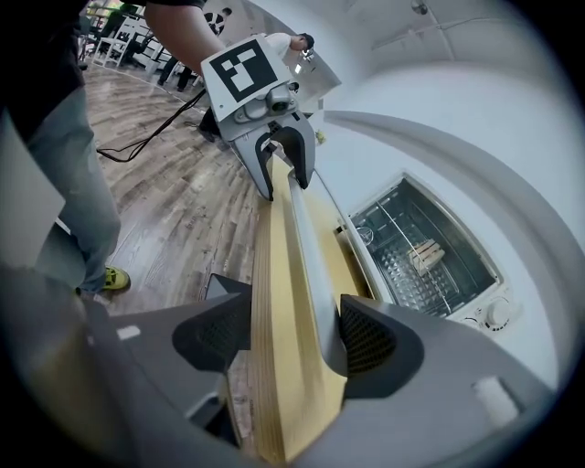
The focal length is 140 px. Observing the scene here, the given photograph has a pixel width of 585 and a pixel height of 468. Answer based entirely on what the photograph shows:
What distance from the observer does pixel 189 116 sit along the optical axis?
138.6cm

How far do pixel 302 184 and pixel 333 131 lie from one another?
2.106m

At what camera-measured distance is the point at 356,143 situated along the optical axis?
1.171 metres

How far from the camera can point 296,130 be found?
0.163 metres

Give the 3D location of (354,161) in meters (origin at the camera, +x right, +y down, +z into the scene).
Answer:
(0.540, -0.598, 1.085)

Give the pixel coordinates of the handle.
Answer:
(306, 248)

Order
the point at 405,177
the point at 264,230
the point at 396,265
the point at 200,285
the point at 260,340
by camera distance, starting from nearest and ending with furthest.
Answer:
1. the point at 260,340
2. the point at 264,230
3. the point at 405,177
4. the point at 396,265
5. the point at 200,285

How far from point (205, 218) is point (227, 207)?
0.867ft

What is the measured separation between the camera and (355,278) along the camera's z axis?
0.243 meters

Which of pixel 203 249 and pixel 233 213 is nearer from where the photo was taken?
pixel 203 249

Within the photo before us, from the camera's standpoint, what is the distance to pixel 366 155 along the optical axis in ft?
3.286

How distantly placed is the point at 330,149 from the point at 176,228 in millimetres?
1702

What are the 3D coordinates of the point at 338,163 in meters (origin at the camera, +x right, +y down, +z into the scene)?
(0.447, -0.645, 1.235)

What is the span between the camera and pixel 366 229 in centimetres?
39.4

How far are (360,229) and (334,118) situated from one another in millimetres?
2563

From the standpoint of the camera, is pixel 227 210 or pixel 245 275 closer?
pixel 245 275

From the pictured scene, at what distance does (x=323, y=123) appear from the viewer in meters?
2.219

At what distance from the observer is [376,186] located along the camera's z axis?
2.647ft
